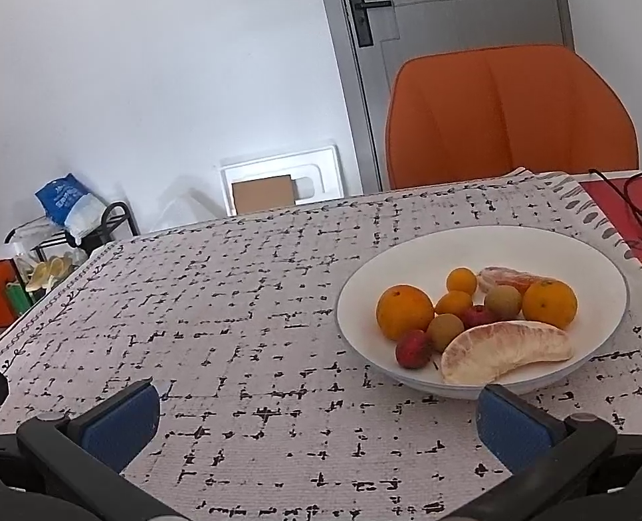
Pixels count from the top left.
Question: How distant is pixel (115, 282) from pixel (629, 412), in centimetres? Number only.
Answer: 55.6

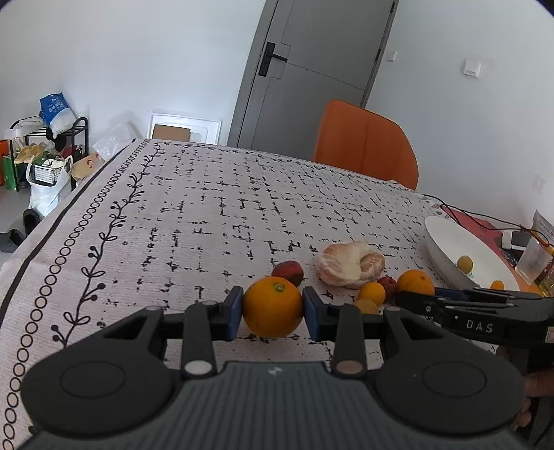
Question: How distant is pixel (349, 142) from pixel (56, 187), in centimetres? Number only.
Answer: 148.6

